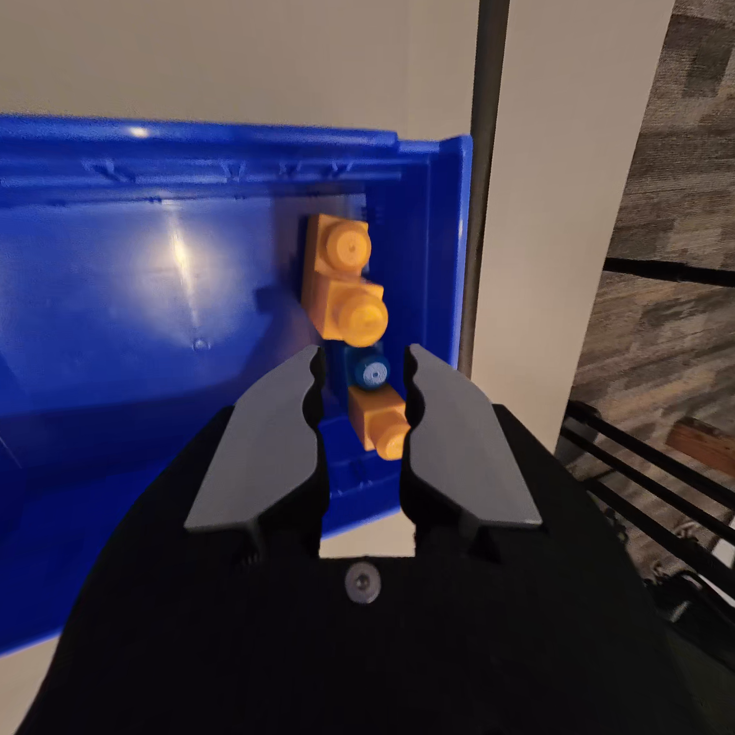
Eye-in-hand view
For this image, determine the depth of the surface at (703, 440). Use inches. 78.4 in
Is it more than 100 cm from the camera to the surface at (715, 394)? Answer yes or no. yes
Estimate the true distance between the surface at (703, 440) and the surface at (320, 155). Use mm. 2929 mm
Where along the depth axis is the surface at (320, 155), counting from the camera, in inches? 5.1 in
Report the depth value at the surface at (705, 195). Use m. 1.365 m
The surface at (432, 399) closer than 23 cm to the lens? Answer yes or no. yes
